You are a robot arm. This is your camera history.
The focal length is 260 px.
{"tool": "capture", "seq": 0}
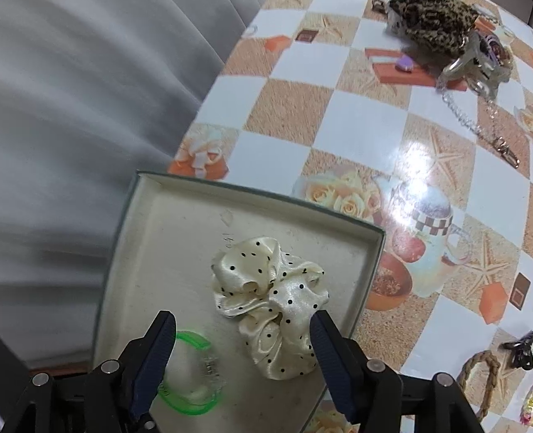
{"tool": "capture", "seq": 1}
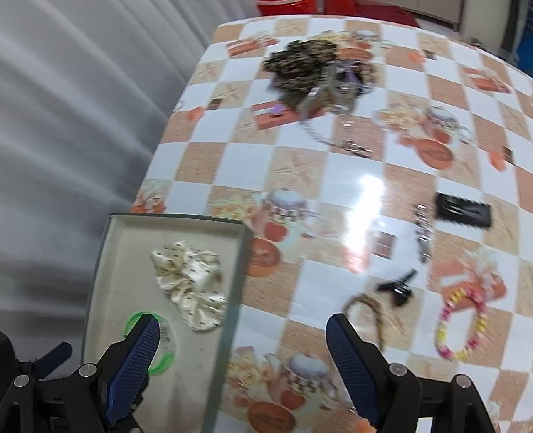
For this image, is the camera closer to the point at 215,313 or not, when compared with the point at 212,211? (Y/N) Y.
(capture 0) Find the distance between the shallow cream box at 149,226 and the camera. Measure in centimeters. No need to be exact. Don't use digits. Twenty-three centimetres.
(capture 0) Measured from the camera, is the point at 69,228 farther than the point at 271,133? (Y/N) Y.
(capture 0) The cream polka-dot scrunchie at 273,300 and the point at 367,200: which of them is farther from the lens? The point at 367,200.
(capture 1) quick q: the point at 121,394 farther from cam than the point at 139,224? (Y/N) N.
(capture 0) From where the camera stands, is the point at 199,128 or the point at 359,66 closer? The point at 359,66.
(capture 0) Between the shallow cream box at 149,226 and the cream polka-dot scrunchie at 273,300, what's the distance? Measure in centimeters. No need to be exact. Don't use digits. Sixteen centimetres.
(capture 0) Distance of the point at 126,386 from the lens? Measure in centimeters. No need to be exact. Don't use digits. Six centimetres.
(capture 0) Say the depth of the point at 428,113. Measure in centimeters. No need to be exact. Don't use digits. Seventeen centimetres.
